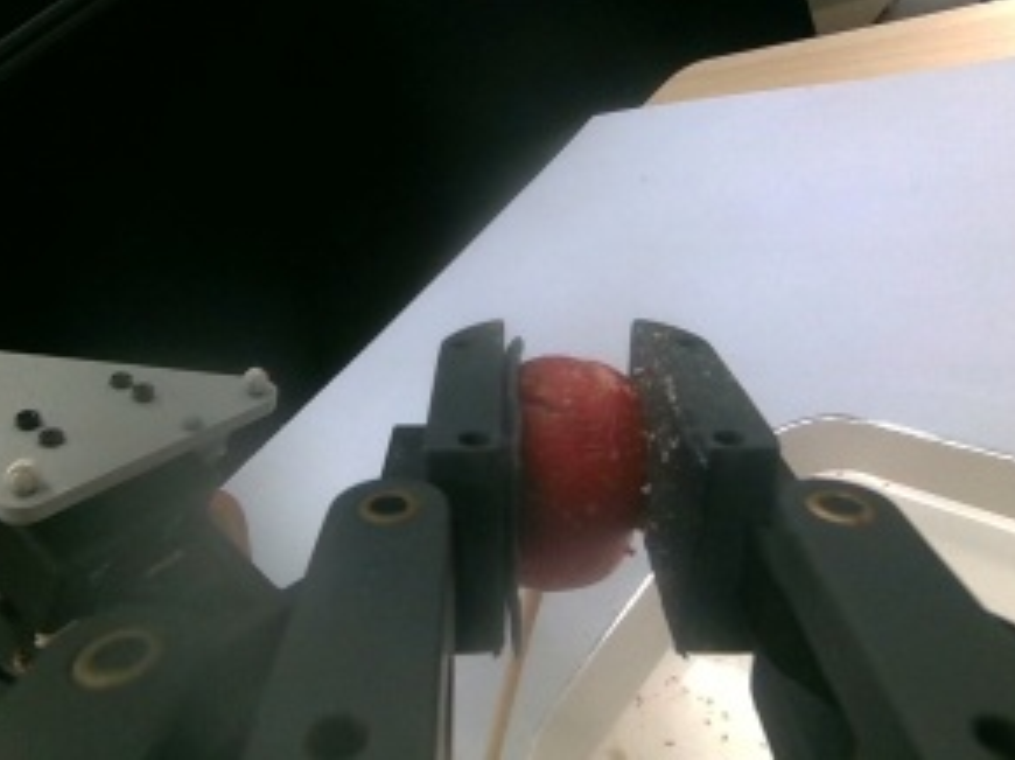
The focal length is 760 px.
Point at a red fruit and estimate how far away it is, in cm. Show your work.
Location: (579, 401)
Opposite edges: (582, 362), (582, 586)
Size in pixels = 586 - 362 = 224 px
Real size: about 2.7 cm
Distance = focal length * real size / size in pixels = 760 * 2.7 / 224 = 9.2 cm
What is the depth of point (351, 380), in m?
0.497
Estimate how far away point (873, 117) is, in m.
0.371
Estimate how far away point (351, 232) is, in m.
1.101
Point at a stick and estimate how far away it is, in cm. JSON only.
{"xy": [509, 691], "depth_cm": 24.3}
